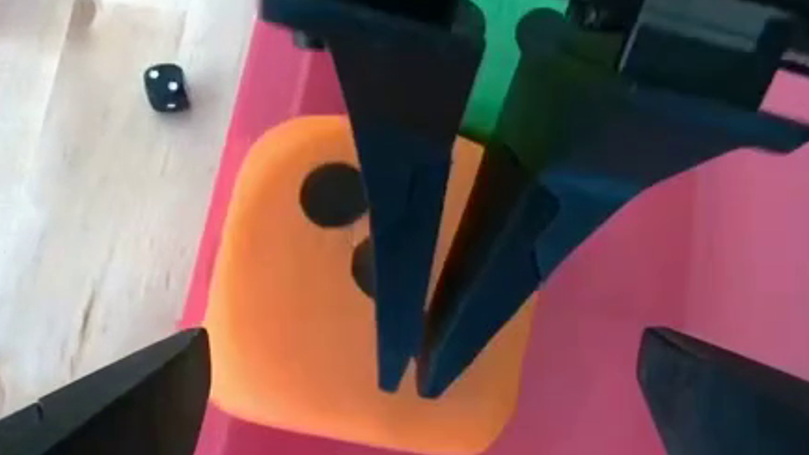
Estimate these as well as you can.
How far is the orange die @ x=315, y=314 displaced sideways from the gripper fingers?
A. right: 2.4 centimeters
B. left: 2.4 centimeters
B
